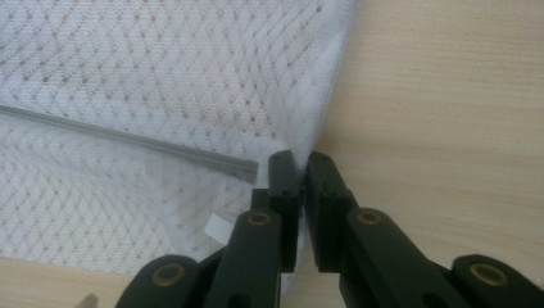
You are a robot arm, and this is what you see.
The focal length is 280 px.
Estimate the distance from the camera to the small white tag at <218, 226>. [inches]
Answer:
Along the camera's viewing axis, the small white tag at <218, 226> is 5.5 inches out.
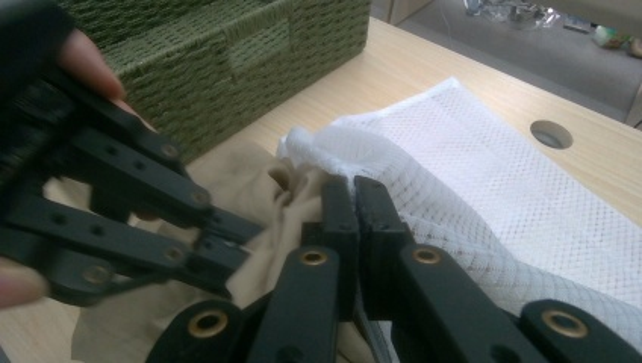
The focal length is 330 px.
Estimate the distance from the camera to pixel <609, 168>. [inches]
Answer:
Along the camera's viewing axis, pixel <609, 168> is 14.5 inches out.
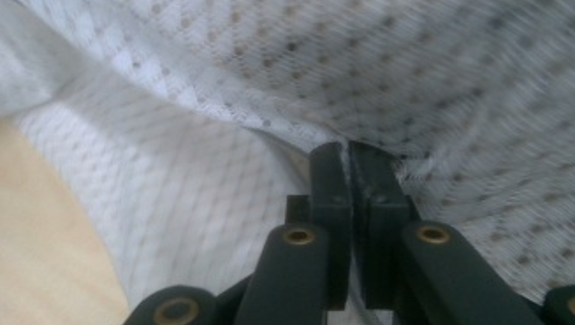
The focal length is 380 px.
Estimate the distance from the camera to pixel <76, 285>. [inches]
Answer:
Along the camera's viewing axis, pixel <76, 285> is 6.6 inches out.
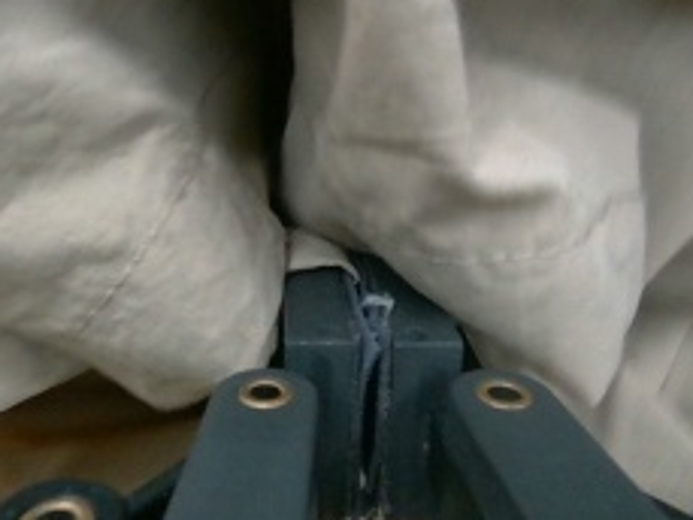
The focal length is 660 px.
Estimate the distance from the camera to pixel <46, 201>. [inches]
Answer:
Along the camera's viewing axis, pixel <46, 201> is 2.9 inches out.
